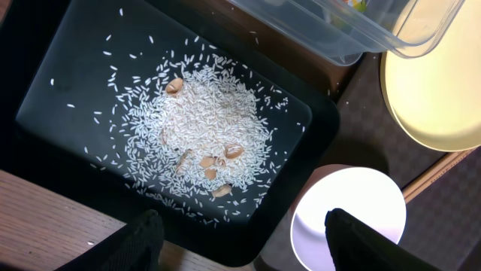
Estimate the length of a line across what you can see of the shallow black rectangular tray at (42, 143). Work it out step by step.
Actual size ≈ 18.8 cm
Edge pixels: (110, 215), (197, 13)
Size in the image = sqrt((197 - 110)^2 + (215 - 13)^2) = 220 px
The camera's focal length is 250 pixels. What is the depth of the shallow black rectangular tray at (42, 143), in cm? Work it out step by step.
Distance from the camera = focal length * actual size / size in the image = 250 * 18.8 / 220 = 21.4 cm
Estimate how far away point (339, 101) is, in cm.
25.6
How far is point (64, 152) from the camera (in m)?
0.232
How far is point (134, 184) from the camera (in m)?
0.247
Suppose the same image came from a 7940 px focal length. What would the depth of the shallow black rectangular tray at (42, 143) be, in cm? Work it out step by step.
Distance from the camera = focal length * actual size / size in the image = 7940 * 18.8 / 220 = 678.5 cm
